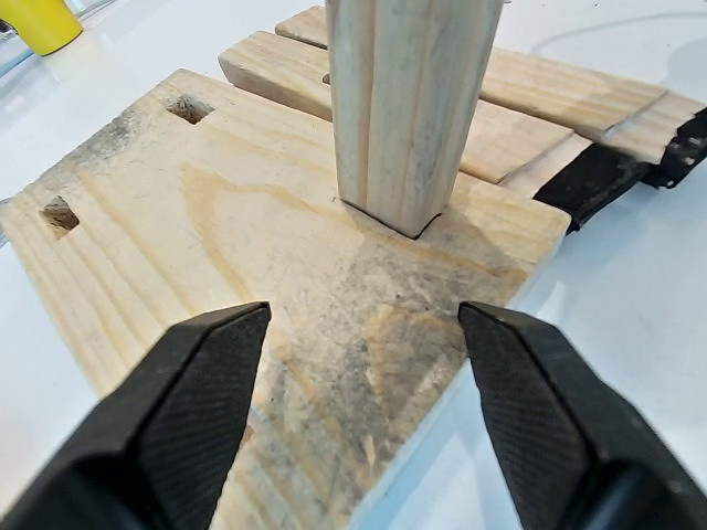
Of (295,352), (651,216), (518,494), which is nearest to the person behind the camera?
(518,494)

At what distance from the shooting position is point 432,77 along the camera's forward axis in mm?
83

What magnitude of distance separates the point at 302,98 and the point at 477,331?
17.0 cm

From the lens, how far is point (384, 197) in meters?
0.12

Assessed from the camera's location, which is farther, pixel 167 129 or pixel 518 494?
pixel 167 129

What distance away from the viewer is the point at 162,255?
0.13 m

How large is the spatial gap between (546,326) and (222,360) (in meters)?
0.07

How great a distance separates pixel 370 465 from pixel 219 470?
0.04 m

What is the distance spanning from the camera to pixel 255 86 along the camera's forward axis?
0.21 meters

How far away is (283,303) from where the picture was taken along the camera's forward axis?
11.8cm

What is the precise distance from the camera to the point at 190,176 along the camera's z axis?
0.15 m

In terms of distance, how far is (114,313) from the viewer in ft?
0.42

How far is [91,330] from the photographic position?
13.1 cm

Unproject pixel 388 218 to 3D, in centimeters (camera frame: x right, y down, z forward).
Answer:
(1.0, -2.5, 12.2)

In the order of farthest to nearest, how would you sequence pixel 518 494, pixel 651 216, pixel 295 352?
pixel 651 216 > pixel 295 352 > pixel 518 494

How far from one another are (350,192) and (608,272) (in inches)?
4.25

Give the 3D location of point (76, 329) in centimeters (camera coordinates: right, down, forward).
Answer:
(-11.3, 1.7, 13.3)

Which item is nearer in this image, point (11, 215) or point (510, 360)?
point (510, 360)

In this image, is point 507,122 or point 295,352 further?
point 507,122

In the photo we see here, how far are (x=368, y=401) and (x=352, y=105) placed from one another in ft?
0.29

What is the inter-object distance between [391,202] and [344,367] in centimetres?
5.9

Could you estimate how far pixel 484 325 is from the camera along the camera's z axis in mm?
83

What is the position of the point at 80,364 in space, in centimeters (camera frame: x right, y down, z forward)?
(-10.3, 2.9, 12.3)
